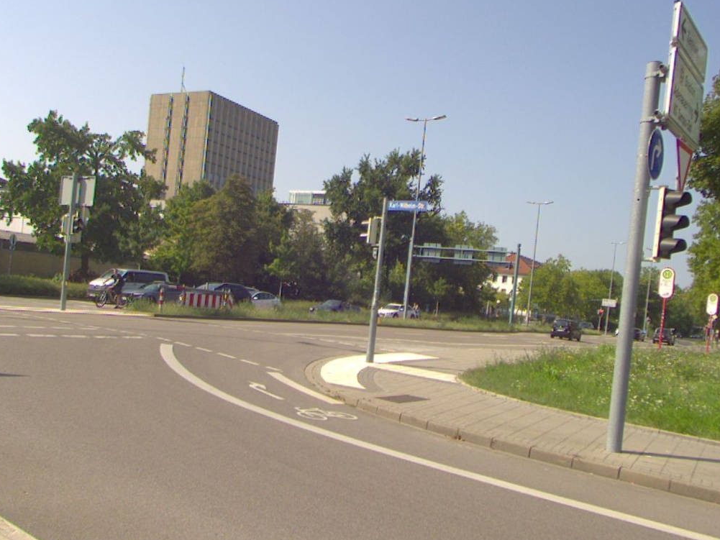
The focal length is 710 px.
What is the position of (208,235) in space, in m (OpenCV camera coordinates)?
(-14.09, -3.03, 65.07)

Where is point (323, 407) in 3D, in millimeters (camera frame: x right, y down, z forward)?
(-544, 1943, 10308)

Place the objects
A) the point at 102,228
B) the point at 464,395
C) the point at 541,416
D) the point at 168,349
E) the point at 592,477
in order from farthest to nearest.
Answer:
the point at 102,228
the point at 168,349
the point at 464,395
the point at 541,416
the point at 592,477

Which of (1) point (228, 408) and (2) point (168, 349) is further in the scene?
(2) point (168, 349)

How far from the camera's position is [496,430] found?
9.51m

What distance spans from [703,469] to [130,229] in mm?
38309

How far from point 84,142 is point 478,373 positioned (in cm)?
4140

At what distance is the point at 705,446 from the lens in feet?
32.6

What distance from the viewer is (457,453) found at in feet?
27.0

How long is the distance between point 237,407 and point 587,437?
4681mm

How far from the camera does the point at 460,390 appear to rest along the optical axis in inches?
507

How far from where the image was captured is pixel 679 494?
25.0 ft

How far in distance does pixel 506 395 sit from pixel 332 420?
4.29 meters

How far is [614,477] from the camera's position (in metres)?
8.03

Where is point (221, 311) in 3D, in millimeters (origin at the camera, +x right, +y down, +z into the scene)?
(-5683, 1660, 28667)

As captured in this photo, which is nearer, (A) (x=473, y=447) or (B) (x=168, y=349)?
(A) (x=473, y=447)

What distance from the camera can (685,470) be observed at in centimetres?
824

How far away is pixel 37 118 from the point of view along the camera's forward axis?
4770 centimetres

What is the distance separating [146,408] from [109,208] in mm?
40530

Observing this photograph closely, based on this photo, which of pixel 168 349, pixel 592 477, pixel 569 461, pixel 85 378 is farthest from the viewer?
pixel 168 349

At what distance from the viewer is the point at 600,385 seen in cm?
1365

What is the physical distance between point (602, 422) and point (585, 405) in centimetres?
68
